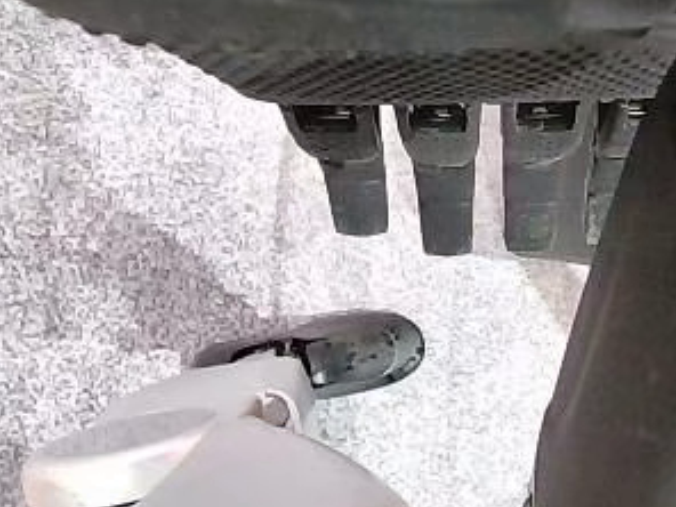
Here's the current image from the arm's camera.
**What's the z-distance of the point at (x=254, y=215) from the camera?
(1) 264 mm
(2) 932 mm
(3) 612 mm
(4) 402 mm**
3

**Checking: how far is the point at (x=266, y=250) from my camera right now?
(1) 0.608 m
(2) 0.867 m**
1

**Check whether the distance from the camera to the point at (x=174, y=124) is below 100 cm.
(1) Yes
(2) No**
1

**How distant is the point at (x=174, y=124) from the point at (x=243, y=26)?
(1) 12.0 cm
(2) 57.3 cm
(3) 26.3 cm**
2

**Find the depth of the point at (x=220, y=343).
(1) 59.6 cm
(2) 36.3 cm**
1

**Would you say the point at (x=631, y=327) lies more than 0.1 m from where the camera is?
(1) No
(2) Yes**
1

